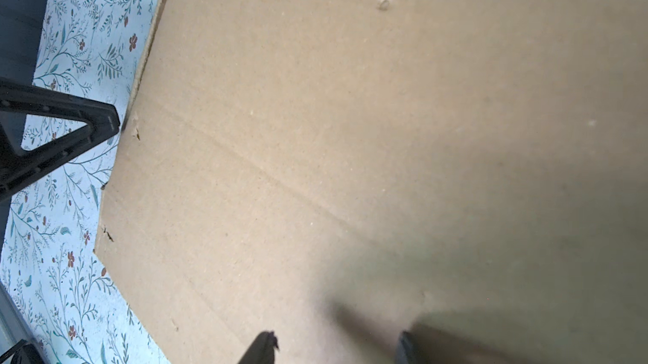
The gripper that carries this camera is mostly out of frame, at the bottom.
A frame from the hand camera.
the cardboard at (450, 152) offset from gripper (L/R) (centimeters; count right as positive) = 4.0
gripper advance to level with the cardboard at (450, 152) (centimeters) = 2.7
